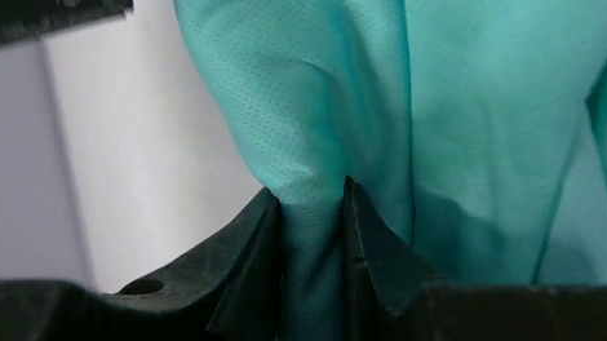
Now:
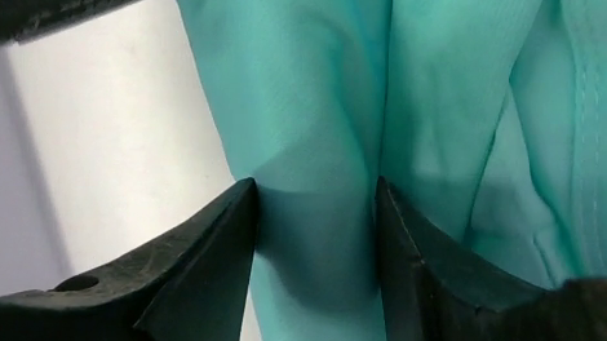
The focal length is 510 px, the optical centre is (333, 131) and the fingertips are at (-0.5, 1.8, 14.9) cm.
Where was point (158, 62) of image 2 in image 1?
[168, 46]
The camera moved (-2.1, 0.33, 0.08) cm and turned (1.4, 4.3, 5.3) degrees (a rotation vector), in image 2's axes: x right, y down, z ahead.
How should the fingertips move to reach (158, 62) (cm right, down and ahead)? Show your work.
Same point in image 1: (168, 46)
Lens distortion: small
Corrected for the turn = (168, 46) rotated by (-1.4, -4.3, -5.3) degrees = (118, 74)
Disparity in x = 118 − 158 = -40 px
Pixels from centre = 118 − 333 = -215 px
Depth = (focal length × move right − pixels from centre × move ahead) ÷ disparity = (510 × (-2.1) − (-215) × 0.08) ÷ (-40) = (-1071 − (-17.2)) ÷ (-40) = -1053.8 ÷ (-40) = 26.3 cm
Right of the camera = (x − centre x) × depth ÷ focal length = (158 − 333) × 26.3 ÷ 510 = -9.0 cm
Down from the camera = (y − centre y) × depth ÷ focal length = (62 − 131) × 26.3 ÷ 510 = -3.6 cm
Offset = (right, down, depth) − fingertips = (-9.0, -3.6, 26.3) − (-0.5, 1.8, 14.9) = (-8.5, -5.4, 11.4) cm
Between the fingers? no
